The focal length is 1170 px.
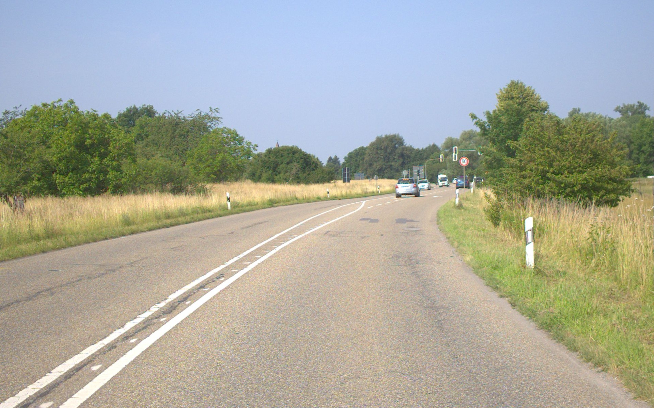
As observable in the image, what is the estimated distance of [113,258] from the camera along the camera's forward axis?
913 inches

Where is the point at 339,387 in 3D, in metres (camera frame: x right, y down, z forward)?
(0.11, 1.43, 8.94)

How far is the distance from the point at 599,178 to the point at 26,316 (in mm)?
25000

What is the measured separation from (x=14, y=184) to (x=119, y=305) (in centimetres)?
4110

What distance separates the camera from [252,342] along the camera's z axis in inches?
451

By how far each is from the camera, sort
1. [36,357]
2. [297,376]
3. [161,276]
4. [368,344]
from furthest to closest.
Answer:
[161,276] > [368,344] > [36,357] > [297,376]

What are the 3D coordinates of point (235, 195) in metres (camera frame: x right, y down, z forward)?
(-4.27, -0.20, 55.99)

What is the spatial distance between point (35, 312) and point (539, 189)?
24.7 m

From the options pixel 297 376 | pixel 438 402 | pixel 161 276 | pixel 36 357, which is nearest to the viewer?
pixel 438 402

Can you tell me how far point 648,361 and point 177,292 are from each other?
27.0 feet

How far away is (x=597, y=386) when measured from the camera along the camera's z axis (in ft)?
30.0

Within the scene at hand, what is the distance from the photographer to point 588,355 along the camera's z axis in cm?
1049

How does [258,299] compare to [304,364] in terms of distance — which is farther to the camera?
[258,299]

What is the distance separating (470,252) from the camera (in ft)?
82.6

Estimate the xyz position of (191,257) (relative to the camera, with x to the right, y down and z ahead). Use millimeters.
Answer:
(-2669, 1151, 23427)

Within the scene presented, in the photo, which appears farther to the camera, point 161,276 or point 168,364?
point 161,276

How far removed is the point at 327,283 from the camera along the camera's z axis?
18.1 m

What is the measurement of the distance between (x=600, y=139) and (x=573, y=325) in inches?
1013

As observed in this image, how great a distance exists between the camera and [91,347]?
10860 millimetres

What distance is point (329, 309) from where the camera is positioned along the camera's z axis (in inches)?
571

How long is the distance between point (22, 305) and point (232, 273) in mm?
5767

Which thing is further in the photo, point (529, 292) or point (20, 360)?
point (529, 292)

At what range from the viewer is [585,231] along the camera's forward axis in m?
25.4
